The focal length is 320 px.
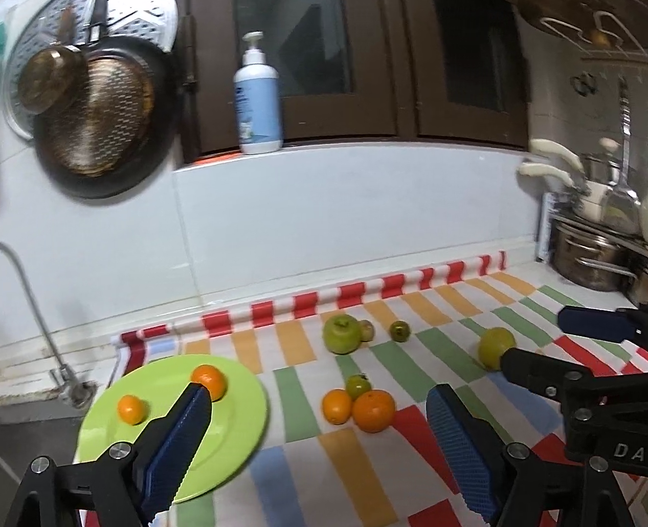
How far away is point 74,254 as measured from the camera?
0.355 m

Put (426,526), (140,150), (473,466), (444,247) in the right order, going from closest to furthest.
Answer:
(473,466) → (426,526) → (140,150) → (444,247)

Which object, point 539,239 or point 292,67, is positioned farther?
point 539,239

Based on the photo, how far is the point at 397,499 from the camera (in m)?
0.191

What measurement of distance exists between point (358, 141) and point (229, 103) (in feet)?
0.729

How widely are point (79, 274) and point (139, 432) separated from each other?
0.261 m

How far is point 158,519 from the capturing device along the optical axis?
16.8 centimetres

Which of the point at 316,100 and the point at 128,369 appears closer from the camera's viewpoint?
the point at 128,369

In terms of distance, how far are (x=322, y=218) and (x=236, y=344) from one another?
0.221m

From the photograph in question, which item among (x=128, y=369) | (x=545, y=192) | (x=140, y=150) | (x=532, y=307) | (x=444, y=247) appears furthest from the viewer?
(x=545, y=192)

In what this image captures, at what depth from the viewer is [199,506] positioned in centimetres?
18.6

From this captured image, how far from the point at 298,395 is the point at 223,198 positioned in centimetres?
27.3

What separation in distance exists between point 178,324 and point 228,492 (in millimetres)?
270

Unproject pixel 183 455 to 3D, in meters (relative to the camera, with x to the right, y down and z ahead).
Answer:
(-0.044, 0.057, 0.076)

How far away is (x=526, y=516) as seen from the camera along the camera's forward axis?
4.0 cm

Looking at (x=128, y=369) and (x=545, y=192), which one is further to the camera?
(x=545, y=192)

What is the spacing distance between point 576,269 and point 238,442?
678mm

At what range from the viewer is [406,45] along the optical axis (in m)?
0.473

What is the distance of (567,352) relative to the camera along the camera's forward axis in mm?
323

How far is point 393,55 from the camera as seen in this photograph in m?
0.471

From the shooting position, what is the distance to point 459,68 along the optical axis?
0.516 m

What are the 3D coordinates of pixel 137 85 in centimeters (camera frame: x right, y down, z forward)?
(-21.7, -22.1, 28.2)

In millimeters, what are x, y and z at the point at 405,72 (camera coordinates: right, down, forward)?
(149, -356, 489)
